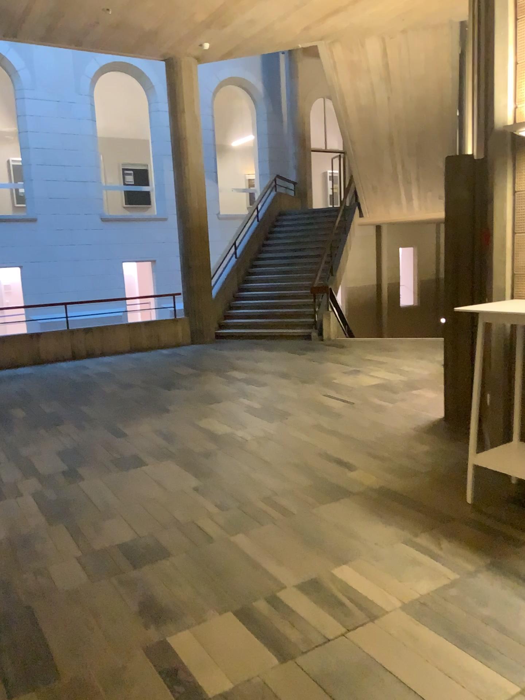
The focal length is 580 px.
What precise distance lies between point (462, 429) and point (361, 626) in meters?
2.72

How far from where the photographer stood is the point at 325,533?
3197mm

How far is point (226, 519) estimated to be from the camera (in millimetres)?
3408

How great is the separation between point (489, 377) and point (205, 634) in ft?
7.62

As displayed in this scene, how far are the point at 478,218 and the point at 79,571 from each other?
11.5 feet

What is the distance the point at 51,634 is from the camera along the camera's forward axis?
2420 millimetres

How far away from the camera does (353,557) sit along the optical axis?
293 centimetres

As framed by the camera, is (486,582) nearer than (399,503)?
Yes

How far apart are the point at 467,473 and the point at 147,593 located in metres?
1.97

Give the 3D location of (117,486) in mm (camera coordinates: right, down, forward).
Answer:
(-977, 981, 3945)

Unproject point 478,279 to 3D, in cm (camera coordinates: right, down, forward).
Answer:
(170, -50, 453)

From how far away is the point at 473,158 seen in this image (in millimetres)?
4168

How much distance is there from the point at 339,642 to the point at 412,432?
2.74 meters

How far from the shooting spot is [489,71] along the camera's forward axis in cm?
368

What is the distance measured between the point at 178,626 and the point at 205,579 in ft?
1.17

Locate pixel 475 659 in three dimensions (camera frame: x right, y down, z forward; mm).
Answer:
(803, 1187, 2176)

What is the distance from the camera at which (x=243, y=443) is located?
187 inches

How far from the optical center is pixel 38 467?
437cm

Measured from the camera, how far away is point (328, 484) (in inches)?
152
